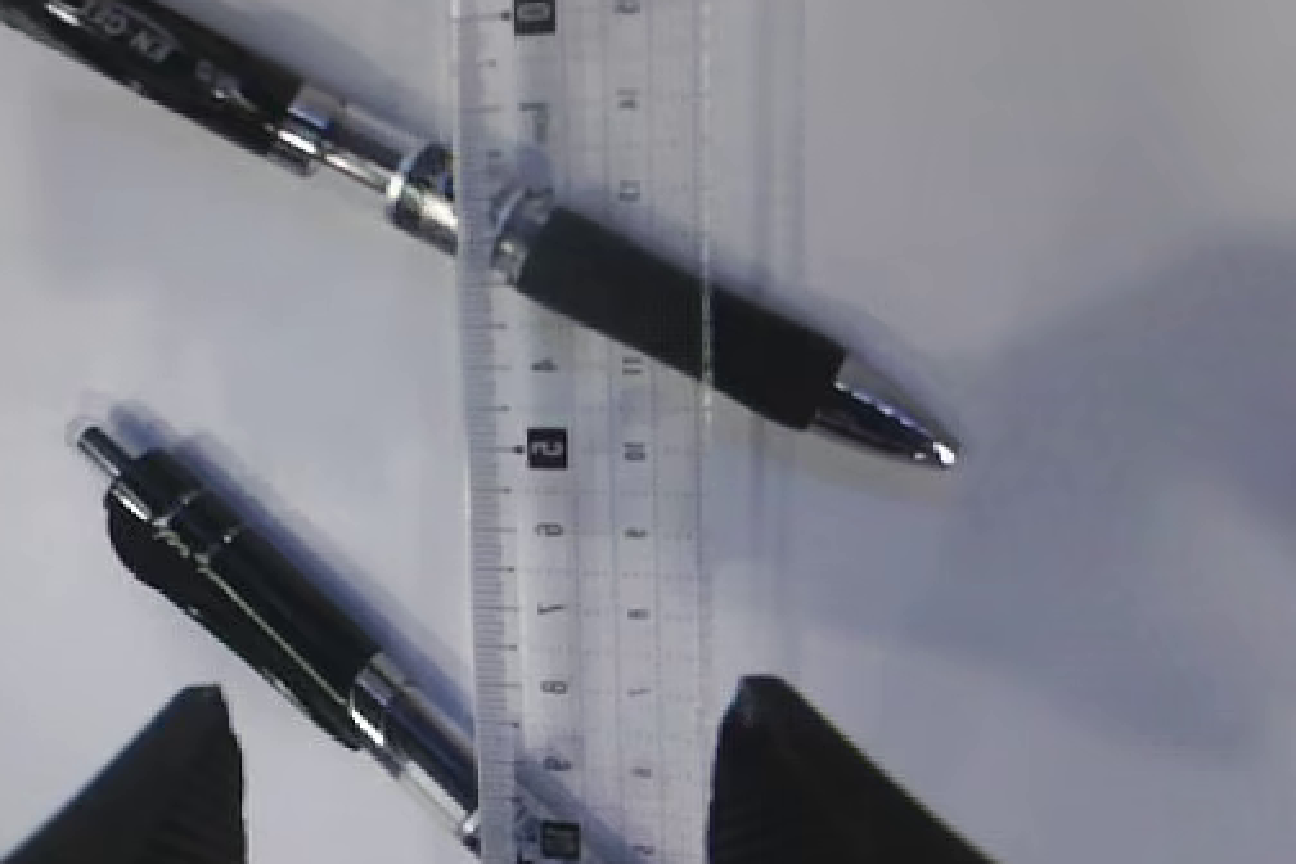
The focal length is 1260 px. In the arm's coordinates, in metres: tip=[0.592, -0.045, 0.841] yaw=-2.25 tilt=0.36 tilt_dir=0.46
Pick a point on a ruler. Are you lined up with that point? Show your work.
Ruler: pixel (590, 57)
Spot straight below the gripper: (565, 569)
Offset right in the image ~ -0.001 m
Offset up in the image ~ 0.061 m
Image right, in the arm's axes = (cos(yaw), sin(yaw)) = (cos(-2.25), sin(-2.25)) = (-0.628, -0.778)
Image up, in the arm's axes = (-sin(yaw), cos(yaw)) = (0.778, -0.628)
Move = offset right * image right + offset up * image up = -0.001 * (-0.628, -0.778) + 0.061 * (0.778, -0.628) = (0.048, -0.038) m
New position = tip + move = (0.592, -0.045) + (0.048, -0.038) = (0.640, -0.083) m
Distance to move = sqrt(0.048**2 + (-0.038)**2) = 0.061 m
Lined up (within 0.02 m)? 0.061 >= 0.02, so no
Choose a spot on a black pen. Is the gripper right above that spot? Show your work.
Black pen: pixel (183, 541)
Spot straight below the gripper: (565, 569)
Offset right in the image ~ -0.053 m
Offset up in the image ~ -0.001 m
Image right, in the arm's axes = (cos(yaw), sin(yaw)) = (cos(-2.25), sin(-2.25)) = (-0.628, -0.778)
Image up, in the arm's axes = (-sin(yaw), cos(yaw)) = (0.778, -0.628)
Move = offset right * image right + offset up * image up = -0.053 * (-0.628, -0.778) + (-0.001) * (0.778, -0.628) = (0.033, 0.042) m
New position = tip + move = (0.592, -0.045) + (0.033, 0.042) = (0.625, -0.003) m
Distance to move = sqrt(0.033**2 + 0.042**2) = 0.053 m
Lined up (within 0.02 m)? 0.053 >= 0.02, so no
